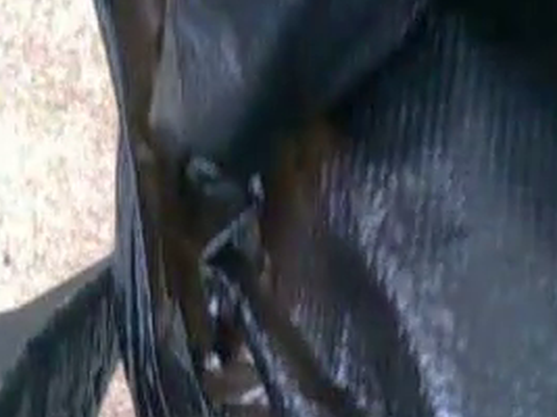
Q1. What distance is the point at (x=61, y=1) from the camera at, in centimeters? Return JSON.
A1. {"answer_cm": 38.2}

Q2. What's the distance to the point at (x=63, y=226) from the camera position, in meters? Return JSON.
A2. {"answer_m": 0.346}

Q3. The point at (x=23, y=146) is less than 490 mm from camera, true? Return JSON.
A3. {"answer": true}

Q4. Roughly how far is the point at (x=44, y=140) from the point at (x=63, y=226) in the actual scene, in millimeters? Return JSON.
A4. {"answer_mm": 36}

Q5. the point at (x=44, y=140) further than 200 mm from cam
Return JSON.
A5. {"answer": true}

